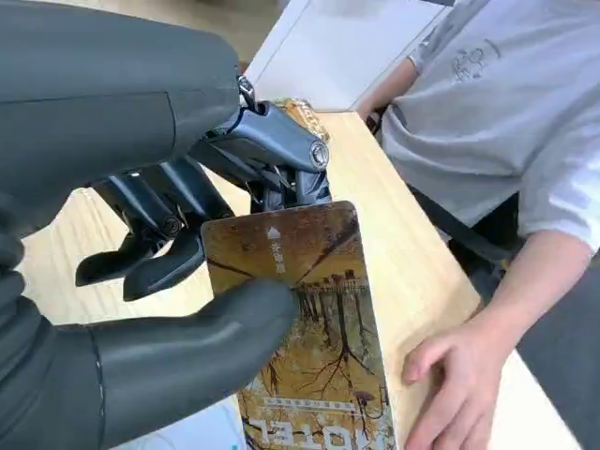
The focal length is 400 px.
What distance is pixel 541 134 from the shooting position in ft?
1.54

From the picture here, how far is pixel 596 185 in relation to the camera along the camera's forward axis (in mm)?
411

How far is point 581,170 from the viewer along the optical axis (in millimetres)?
418

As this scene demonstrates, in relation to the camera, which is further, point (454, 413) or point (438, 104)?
point (438, 104)

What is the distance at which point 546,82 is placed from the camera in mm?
458

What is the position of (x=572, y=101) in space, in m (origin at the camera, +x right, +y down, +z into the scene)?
(0.303, -0.138, 0.445)

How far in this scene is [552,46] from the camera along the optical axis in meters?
0.46

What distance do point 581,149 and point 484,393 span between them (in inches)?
11.06

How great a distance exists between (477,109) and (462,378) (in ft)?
1.10

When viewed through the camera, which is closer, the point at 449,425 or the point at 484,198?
the point at 449,425

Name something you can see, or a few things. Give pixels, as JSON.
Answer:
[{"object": "card", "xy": [315, 320]}]

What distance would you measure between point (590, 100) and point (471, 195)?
17.4 centimetres

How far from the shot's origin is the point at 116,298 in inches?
9.62

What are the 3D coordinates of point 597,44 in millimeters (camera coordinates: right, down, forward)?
(322, -195, 432)

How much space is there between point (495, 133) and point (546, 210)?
119mm

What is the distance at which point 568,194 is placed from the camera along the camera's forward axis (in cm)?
41.9

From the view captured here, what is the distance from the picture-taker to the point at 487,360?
0.35m
